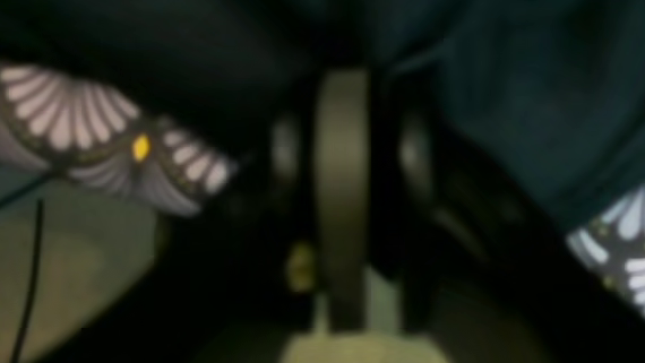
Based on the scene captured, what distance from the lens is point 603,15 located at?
0.115 meters

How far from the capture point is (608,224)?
13.9 cm

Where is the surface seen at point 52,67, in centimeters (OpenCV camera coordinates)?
(-6.1, -2.6, 14.7)

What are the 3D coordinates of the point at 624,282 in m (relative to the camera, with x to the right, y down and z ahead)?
(0.072, 0.024, 0.142)

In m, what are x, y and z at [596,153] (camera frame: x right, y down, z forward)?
(0.054, -0.006, 0.118)

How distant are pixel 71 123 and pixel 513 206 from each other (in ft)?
0.365

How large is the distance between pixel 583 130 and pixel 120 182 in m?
0.106

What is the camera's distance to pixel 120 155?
0.494 ft

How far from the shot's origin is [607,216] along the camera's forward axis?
0.139m

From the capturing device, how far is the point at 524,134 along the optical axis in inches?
4.76

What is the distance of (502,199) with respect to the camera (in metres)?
0.076

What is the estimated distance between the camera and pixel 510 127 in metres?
0.121

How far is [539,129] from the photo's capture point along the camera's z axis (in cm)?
12.0

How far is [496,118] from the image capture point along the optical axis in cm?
12.2
